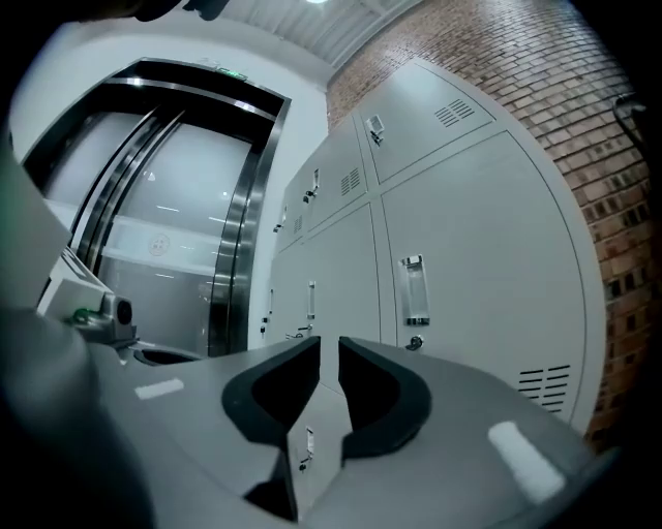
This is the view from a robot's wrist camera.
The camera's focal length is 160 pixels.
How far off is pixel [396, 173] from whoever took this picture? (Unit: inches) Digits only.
11.0
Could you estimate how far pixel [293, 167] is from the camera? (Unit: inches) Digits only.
39.6
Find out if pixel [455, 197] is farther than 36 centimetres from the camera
no
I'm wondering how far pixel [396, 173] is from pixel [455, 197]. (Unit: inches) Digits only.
5.4
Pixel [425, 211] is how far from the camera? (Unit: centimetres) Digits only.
22.4
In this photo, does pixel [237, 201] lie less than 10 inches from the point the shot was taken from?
no
